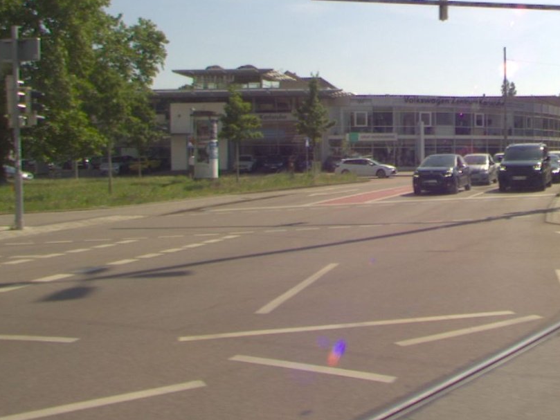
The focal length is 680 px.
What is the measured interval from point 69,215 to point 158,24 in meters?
28.9

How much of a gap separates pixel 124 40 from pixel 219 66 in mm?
34703

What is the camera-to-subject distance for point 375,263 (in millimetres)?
9195

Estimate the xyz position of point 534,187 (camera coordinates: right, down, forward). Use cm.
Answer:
(960, -78, 2455)

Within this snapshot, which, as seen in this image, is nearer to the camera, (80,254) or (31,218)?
(80,254)

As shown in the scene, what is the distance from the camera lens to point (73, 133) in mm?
46050

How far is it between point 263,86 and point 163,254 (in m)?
63.7

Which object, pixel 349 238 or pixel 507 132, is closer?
pixel 349 238

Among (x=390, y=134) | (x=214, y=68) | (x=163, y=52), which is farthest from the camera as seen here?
(x=214, y=68)

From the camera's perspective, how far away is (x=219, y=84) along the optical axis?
74.8 m

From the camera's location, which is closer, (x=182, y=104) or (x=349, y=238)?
(x=349, y=238)

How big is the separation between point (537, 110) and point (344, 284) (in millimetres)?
73702

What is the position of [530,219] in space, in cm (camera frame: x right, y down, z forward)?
(550, 24, 1431)

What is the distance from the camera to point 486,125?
69.2 meters

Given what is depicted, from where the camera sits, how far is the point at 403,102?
66.6 metres

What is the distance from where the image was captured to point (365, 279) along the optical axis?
8221mm

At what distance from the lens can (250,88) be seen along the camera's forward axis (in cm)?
6524

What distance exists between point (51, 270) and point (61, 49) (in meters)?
29.1

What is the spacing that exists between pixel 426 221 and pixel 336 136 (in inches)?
2083

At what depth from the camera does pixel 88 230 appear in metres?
16.6

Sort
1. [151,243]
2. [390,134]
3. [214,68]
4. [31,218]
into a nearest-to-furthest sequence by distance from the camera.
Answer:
[151,243], [31,218], [390,134], [214,68]

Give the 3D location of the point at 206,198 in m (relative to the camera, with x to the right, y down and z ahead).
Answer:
(-2.54, -0.43, 25.87)

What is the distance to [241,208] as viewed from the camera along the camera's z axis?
2217 centimetres
